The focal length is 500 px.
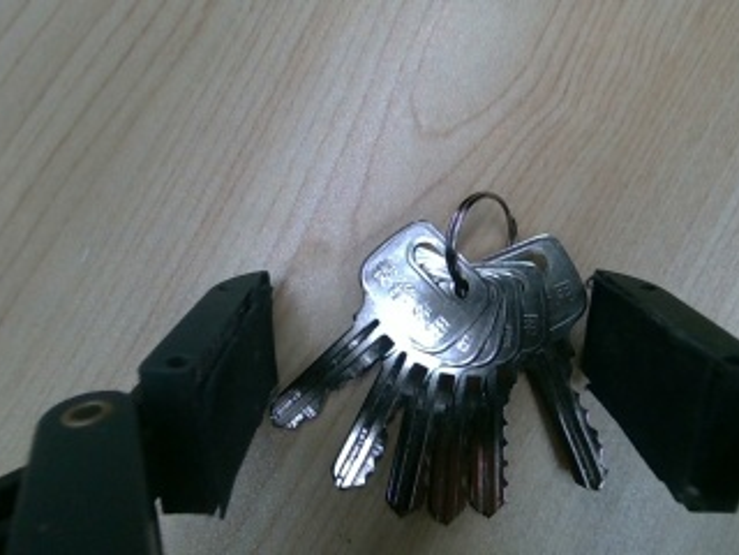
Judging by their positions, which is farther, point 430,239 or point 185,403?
point 430,239

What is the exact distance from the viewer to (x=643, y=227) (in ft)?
0.354

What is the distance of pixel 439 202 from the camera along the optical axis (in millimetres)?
109

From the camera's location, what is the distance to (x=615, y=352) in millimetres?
83

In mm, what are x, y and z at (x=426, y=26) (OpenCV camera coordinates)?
(13, -57, 113)

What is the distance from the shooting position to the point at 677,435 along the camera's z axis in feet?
0.233

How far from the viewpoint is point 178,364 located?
6.5 centimetres

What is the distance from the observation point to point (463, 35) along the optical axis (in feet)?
0.369

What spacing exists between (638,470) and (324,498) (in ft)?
0.217

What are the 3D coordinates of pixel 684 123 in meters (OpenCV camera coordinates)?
(0.070, -0.034, 0.110)

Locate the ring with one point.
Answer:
(483,239)

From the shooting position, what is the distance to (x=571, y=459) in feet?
0.336

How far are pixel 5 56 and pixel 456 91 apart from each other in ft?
0.333

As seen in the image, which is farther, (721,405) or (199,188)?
(199,188)

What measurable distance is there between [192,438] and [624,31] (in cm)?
12.1

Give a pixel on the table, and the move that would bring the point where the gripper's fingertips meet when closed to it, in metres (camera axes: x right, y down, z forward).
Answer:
(123, 139), offset (-0.066, -0.038, -0.002)

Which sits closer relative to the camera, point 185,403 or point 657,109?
point 185,403

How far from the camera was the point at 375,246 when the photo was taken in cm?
10.9

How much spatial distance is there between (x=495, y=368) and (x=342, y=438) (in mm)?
35
